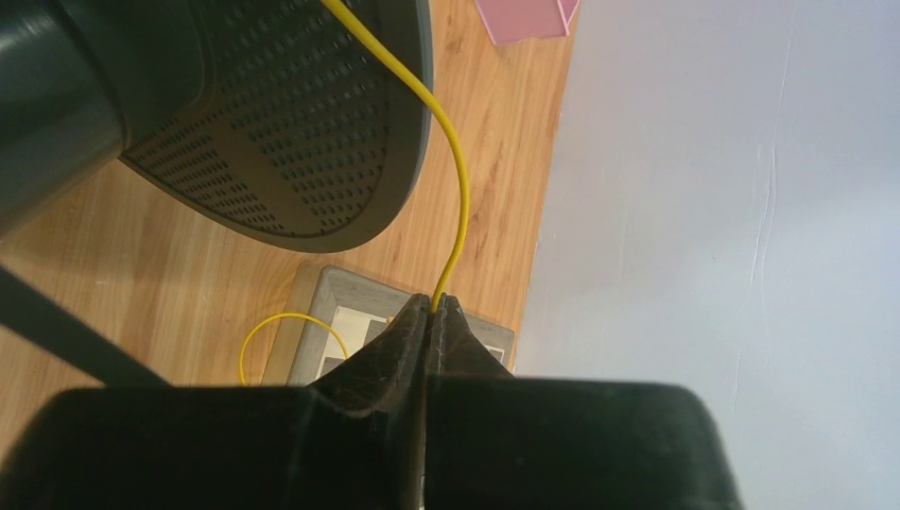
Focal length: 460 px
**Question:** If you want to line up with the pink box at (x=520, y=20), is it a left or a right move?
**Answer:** Right

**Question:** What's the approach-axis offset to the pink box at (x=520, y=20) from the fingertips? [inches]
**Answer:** Roughly 13.1 inches

